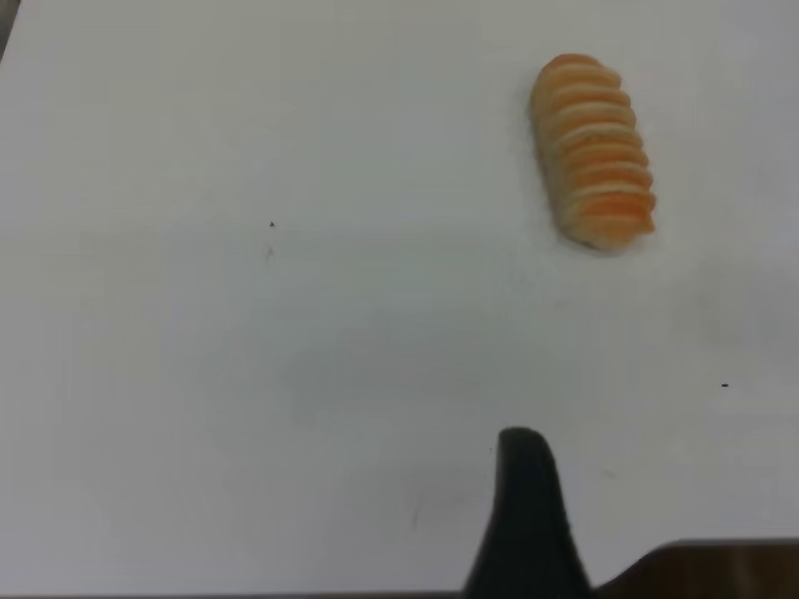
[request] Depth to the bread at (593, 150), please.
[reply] around 0.481 metres
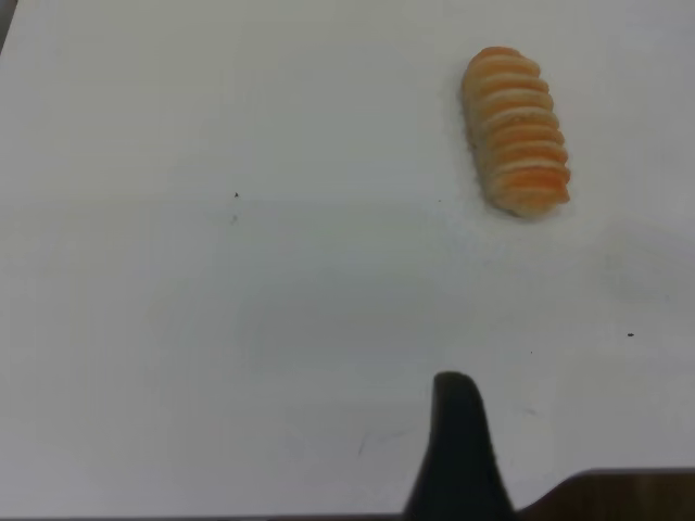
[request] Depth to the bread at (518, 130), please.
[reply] around 0.480 metres
